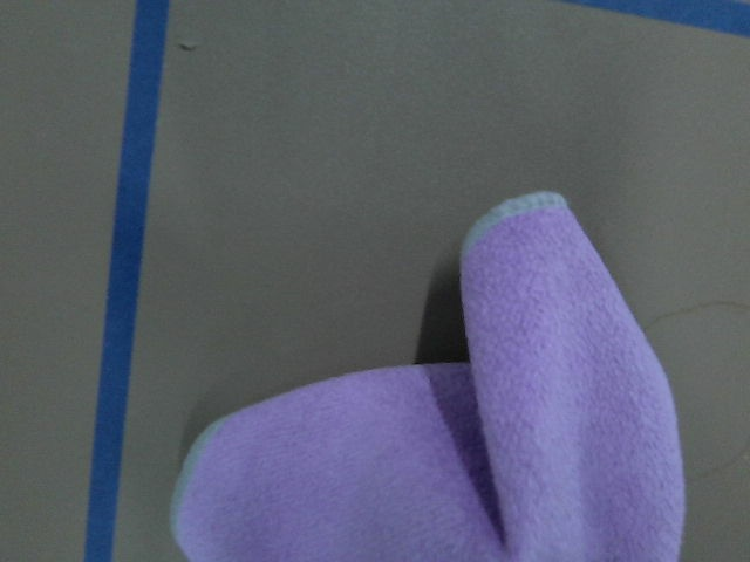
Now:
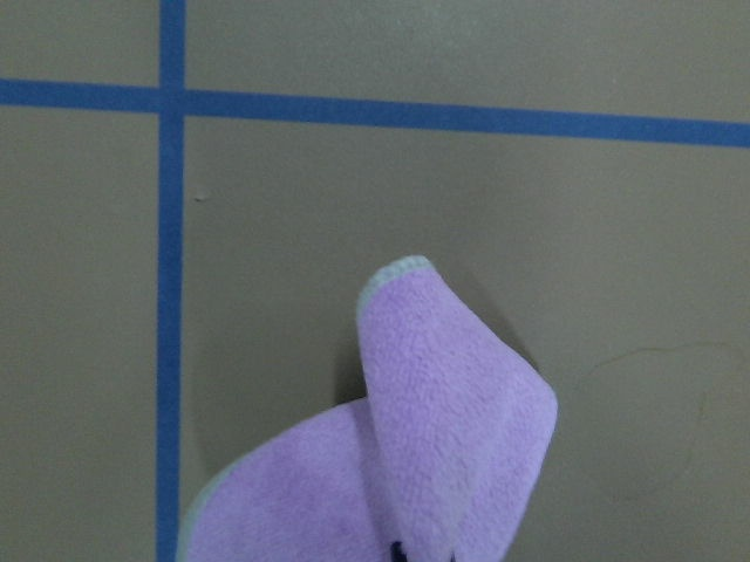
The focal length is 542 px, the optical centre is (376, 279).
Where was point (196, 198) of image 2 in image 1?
[182, 44]
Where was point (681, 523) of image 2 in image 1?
[723, 525]
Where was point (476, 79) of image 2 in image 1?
out of view
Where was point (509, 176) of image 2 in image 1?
[591, 70]
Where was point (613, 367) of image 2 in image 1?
[678, 330]
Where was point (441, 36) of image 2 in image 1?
out of view
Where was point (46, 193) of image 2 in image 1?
out of view
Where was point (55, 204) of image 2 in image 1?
out of view
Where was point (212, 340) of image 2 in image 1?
[185, 235]
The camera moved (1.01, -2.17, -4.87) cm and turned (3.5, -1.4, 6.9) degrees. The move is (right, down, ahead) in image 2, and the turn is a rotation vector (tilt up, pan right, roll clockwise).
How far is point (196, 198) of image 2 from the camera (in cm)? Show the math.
Match in image 1: (182, 44)
Lens distortion: small
With the camera's turn undone = (182, 44) rotated by (-3.5, 1.4, -6.9) degrees = (177, 107)
Parallax in y = 107 - 198 = -91 px
Pixels from centre = 107 - 279 = -172 px
Depth = (focal length · move down - pixels from centre · move ahead) / parallax = (542 · (-2.17) - (-172) · (-4.87)) / (-91) = (-1176.14 - 837.64) / (-91) = -2013.78 / (-91) = 22.1 cm
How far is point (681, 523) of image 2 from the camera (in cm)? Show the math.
Match in image 1: (723, 525)
Lens distortion: small
With the camera's turn undone = (723, 525) rotated by (-3.5, 1.4, -6.9) degrees = (783, 524)
Parallax in x = 783 - 681 = 102 px
Pixels from centre = 783 - 376 = 407 px
Depth = (focal length · move right - pixels from centre · move ahead) / parallax = (542 · 1.01 - 407 · (-4.87)) / 102 = (547.42 - (-1982.09)) / 102 = 2529.51 / 102 = 24.8 cm
